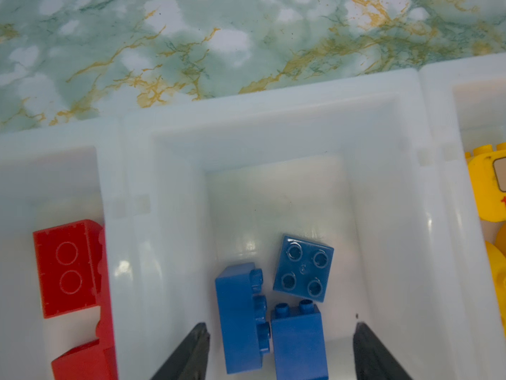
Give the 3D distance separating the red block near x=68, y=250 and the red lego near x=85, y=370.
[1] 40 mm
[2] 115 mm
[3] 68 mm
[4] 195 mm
[3]

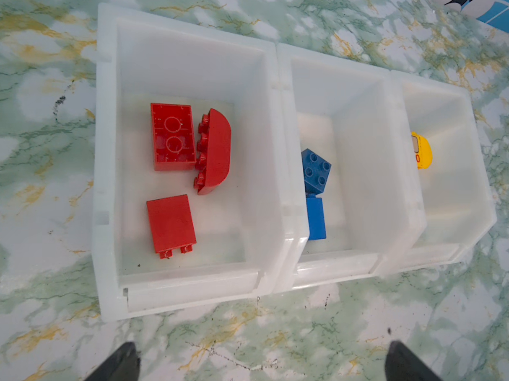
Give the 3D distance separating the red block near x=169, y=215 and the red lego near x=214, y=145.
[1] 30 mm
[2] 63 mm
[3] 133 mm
[2]

